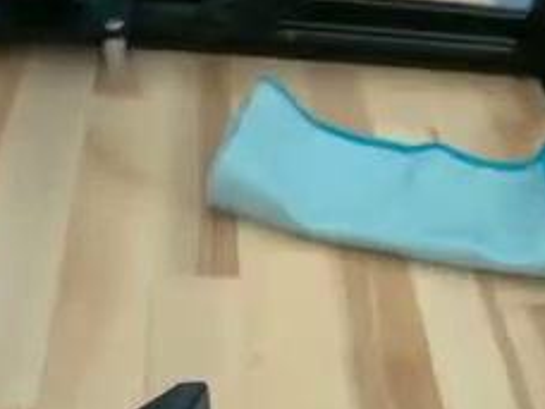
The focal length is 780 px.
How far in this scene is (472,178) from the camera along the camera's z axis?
477mm

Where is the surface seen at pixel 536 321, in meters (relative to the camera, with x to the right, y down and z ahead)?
(0.142, 0.063, 0.403)

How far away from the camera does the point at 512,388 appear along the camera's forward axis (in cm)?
36.6

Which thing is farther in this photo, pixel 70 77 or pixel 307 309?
pixel 70 77

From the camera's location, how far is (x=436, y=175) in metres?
0.474

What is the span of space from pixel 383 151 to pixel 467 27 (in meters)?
0.195

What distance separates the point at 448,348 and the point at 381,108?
221mm

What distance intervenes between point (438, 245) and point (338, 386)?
4.50 inches

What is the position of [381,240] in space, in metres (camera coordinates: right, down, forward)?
(0.061, 0.021, 0.430)

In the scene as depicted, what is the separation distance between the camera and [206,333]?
0.374 m

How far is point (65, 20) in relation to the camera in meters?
0.537

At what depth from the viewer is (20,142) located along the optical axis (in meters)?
0.474

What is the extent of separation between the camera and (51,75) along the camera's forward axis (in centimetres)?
53.7

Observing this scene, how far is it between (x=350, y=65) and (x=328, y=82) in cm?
3.4

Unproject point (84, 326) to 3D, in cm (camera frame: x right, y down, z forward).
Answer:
(-8.8, 5.8, 36.9)

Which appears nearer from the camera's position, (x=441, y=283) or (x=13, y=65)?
(x=441, y=283)

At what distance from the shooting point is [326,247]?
43.1cm

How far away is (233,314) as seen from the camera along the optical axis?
38.4 cm

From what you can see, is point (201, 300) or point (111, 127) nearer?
point (201, 300)

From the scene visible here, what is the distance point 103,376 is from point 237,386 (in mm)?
60

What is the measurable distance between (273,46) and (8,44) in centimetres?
18.5
